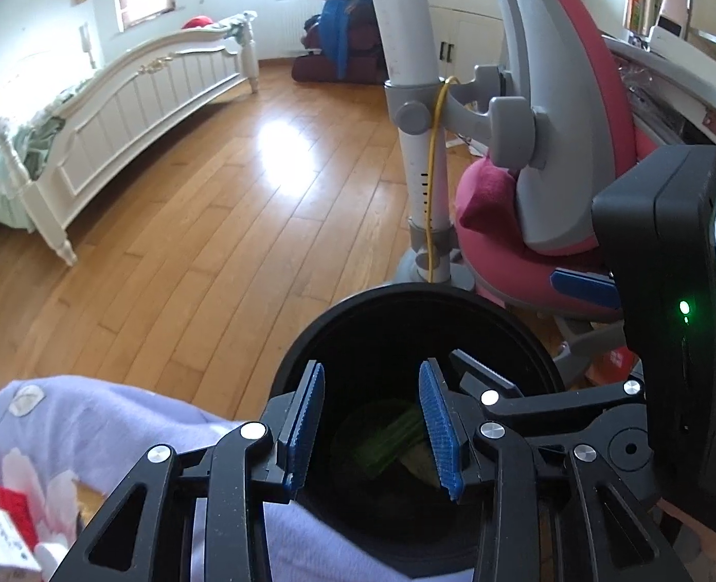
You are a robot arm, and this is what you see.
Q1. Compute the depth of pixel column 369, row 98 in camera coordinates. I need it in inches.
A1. about 73.1 inches

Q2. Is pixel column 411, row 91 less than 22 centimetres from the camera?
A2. no

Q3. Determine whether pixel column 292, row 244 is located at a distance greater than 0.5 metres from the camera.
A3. yes

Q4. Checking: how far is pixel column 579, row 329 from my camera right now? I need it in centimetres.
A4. about 39.8 centimetres

